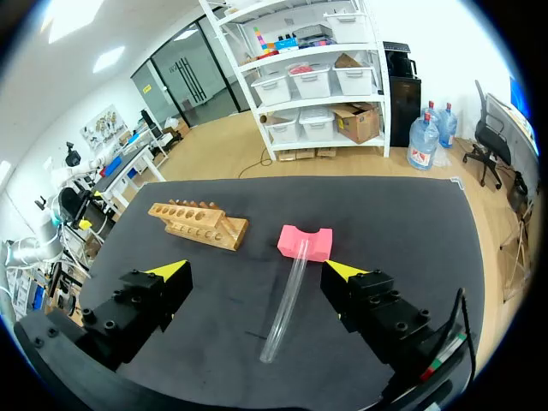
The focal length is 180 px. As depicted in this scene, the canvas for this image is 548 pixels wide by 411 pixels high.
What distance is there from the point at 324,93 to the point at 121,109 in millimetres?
4926

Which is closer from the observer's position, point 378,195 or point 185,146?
point 378,195

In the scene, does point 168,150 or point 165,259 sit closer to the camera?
point 165,259

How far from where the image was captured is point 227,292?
0.285m

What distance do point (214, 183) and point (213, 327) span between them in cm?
39.0

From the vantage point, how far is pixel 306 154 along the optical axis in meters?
1.678

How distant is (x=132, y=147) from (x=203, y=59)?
7.449 ft

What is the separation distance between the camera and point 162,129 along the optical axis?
3778 mm

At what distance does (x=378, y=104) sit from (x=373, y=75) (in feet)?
0.941

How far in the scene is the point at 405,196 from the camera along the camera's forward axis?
0.282 meters

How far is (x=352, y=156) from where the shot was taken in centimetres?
149.8

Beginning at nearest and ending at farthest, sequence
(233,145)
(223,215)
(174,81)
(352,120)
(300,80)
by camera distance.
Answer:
(223,215) → (300,80) → (352,120) → (233,145) → (174,81)

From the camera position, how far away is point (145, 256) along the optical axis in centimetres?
41.3

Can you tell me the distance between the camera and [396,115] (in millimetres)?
1131

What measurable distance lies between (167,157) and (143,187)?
2.990 m

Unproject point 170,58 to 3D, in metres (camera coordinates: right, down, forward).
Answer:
(-1.975, -3.051, 2.638)

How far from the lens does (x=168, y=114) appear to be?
394.2cm

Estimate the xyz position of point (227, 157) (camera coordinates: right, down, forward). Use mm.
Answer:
(-455, -555, 2295)

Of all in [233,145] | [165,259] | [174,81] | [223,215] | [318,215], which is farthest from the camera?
[174,81]

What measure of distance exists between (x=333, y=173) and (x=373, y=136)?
0.523m

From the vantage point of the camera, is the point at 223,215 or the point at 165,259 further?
the point at 165,259

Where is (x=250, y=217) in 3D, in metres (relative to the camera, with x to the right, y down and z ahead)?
(-0.025, 0.038, 0.389)

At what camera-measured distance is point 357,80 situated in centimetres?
94.9
